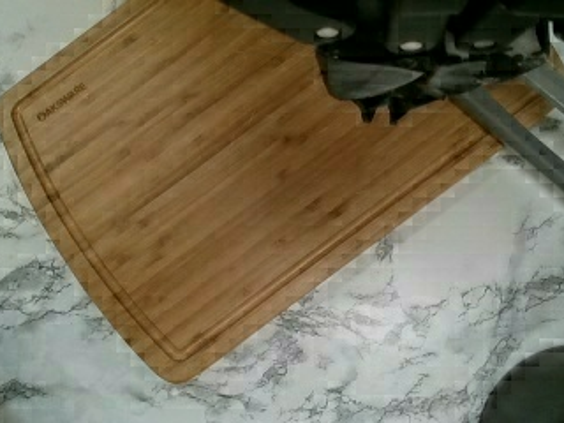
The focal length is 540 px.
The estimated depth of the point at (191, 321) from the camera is 43 cm.
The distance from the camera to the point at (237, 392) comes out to 44 cm.
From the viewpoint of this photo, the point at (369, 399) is 43 cm away.
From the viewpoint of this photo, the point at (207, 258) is 44 cm away.
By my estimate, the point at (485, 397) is 42 cm from the camera.
